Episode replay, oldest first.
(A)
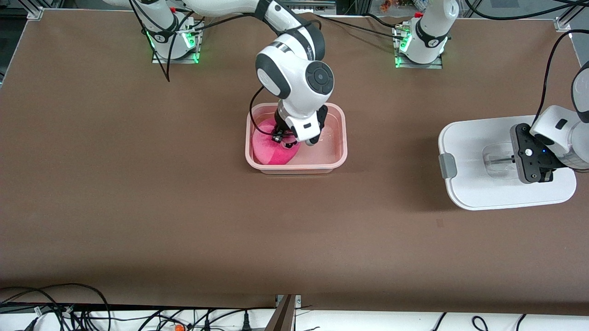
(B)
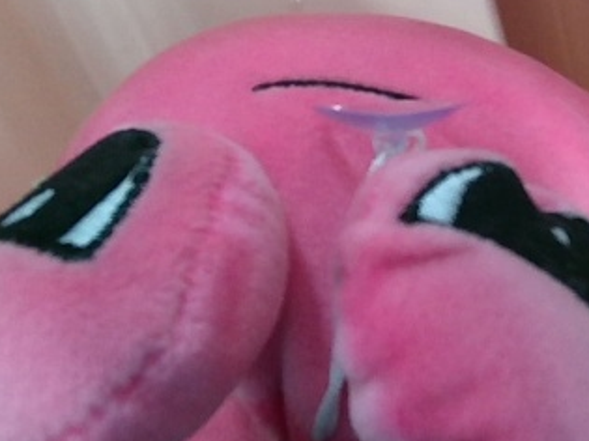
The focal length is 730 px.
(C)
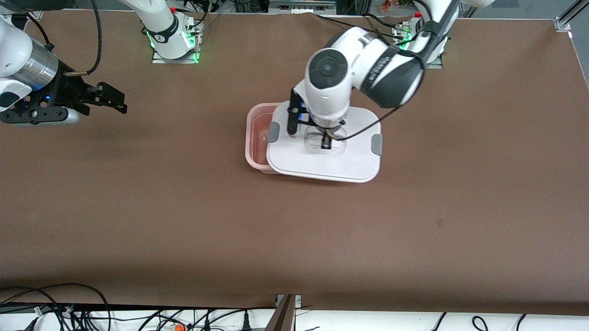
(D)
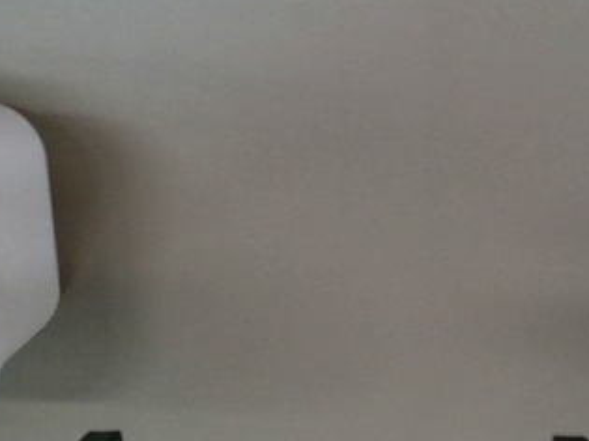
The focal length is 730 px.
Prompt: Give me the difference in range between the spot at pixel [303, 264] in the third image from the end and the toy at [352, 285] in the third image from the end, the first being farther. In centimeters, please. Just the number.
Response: 2.3

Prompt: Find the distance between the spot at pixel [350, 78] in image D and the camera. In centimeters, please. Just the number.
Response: 54.5

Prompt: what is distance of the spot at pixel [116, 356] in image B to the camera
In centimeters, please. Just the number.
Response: 9.5

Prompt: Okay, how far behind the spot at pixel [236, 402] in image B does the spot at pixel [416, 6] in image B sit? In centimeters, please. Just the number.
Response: 14.2

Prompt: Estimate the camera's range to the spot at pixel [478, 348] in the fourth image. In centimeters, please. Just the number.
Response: 57.8

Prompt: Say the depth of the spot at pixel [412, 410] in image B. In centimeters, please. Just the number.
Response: 9.1

